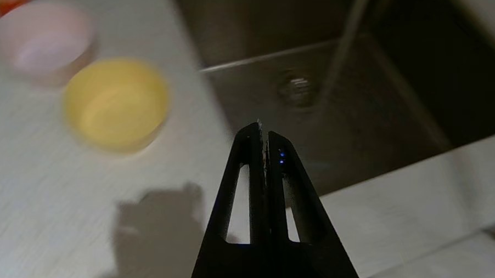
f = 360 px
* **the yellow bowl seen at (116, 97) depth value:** 47 centimetres
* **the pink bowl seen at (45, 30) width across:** 12 centimetres
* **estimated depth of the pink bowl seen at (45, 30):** 52 centimetres
